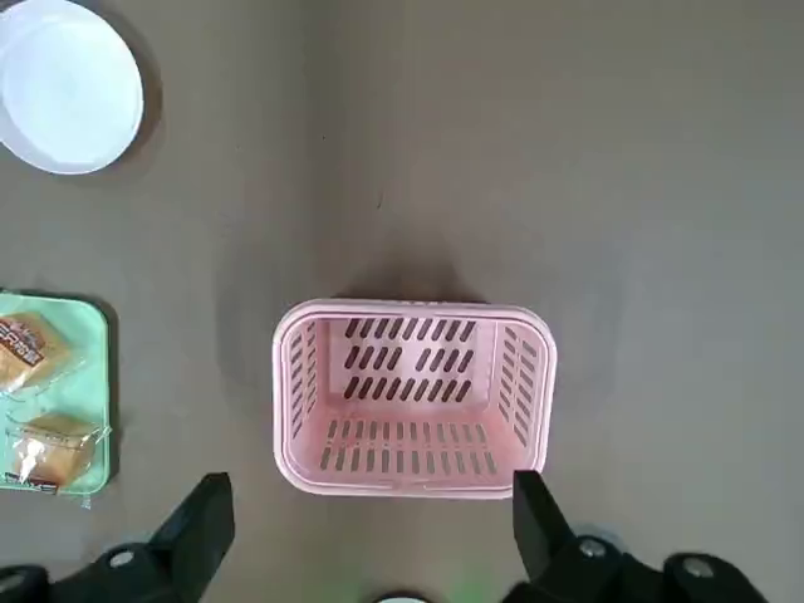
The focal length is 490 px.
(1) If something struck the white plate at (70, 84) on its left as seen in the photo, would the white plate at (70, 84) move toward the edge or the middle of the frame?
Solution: the middle
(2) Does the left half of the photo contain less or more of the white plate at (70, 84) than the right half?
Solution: more
